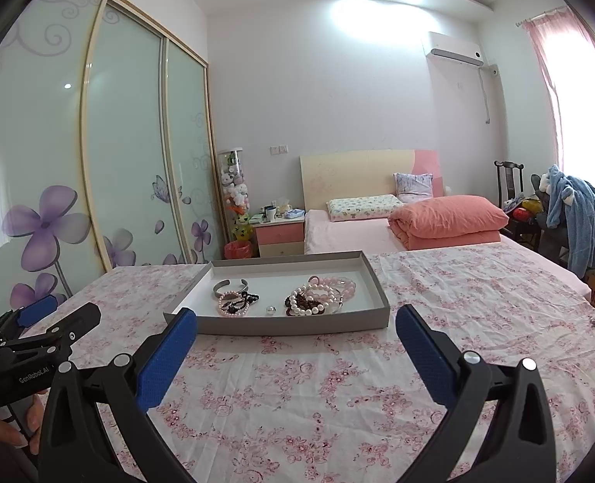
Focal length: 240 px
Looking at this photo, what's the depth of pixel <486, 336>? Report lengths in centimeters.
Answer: That's 22.1 cm.
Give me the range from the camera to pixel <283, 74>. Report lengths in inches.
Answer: Estimated at 79.6 in.
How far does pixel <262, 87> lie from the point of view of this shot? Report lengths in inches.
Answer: Pixel <262, 87> sits about 81.7 in away.
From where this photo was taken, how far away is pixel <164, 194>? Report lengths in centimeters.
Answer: Around 147.1 cm.
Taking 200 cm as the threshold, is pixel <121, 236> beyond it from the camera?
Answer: No
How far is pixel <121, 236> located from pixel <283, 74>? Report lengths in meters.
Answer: Around 2.115 m.
